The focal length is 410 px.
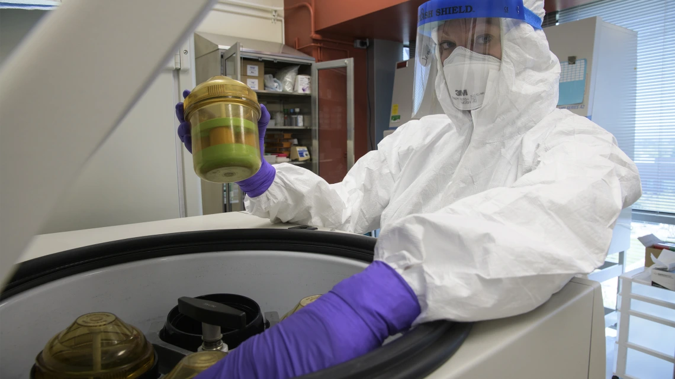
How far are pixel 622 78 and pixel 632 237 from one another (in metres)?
1.10

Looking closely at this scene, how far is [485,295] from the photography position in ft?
1.48

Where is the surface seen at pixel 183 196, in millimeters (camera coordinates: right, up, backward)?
(-491, -23, -1293)

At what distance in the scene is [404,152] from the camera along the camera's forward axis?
127 cm

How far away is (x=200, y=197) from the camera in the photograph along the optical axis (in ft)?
4.40

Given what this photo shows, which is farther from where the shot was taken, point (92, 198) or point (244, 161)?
point (92, 198)

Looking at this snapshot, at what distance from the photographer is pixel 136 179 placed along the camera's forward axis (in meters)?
1.19

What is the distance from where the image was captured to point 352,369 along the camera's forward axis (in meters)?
0.36

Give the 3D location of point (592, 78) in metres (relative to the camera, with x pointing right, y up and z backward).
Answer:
(1.34, 0.59, -2.13)

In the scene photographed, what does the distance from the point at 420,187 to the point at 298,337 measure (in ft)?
2.48

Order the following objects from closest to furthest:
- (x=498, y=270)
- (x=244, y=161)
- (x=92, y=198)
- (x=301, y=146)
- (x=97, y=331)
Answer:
(x=498, y=270), (x=97, y=331), (x=244, y=161), (x=92, y=198), (x=301, y=146)

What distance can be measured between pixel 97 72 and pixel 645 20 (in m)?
3.29

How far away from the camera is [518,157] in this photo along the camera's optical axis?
0.93 m

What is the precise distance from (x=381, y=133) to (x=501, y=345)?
12.7 ft

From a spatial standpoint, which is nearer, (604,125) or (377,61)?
(604,125)

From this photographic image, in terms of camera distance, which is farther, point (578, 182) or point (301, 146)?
point (301, 146)

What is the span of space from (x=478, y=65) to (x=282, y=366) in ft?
2.89

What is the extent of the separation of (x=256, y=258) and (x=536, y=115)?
29.1 inches

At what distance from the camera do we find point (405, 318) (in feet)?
1.53

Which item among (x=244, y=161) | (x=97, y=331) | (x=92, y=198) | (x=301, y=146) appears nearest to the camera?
(x=97, y=331)

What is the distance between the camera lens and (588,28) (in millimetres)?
2125

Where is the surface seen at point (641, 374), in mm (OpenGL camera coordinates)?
(1367, -833, -1821)

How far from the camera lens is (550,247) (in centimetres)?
49
